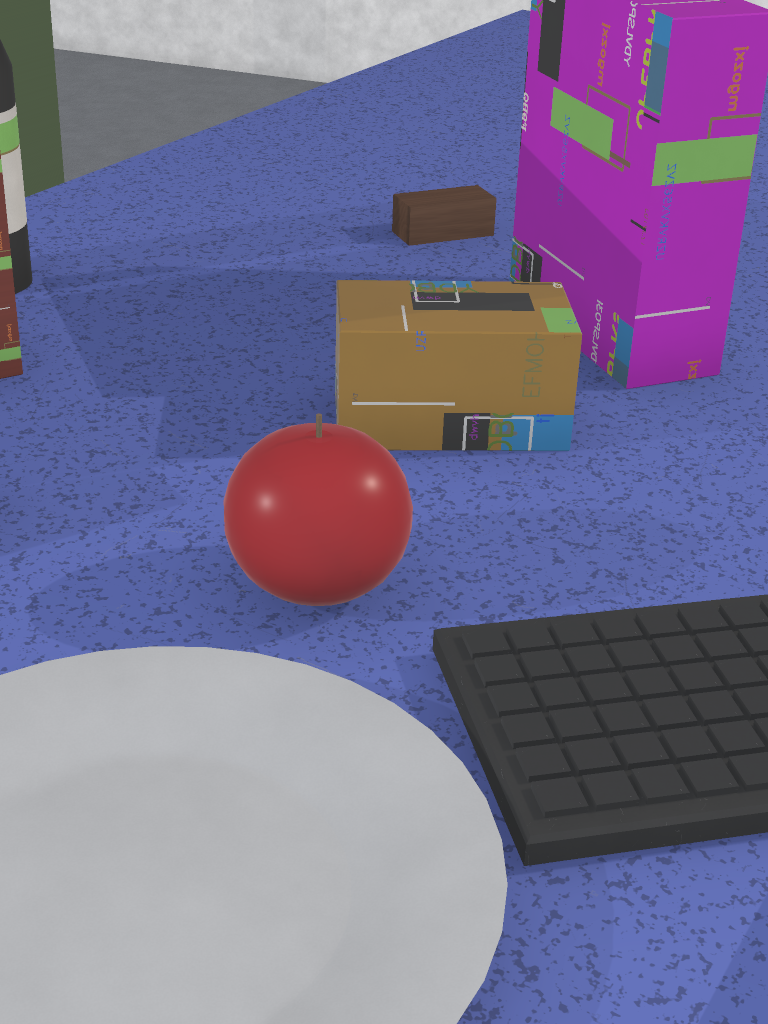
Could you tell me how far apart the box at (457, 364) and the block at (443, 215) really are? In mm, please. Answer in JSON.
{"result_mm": 315}
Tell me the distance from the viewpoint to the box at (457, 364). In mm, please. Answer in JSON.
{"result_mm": 757}
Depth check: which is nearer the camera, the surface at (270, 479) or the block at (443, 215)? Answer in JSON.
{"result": "surface at (270, 479)"}
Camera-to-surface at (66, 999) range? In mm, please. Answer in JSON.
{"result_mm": 458}
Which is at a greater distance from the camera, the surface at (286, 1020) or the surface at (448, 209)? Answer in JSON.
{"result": "surface at (448, 209)"}
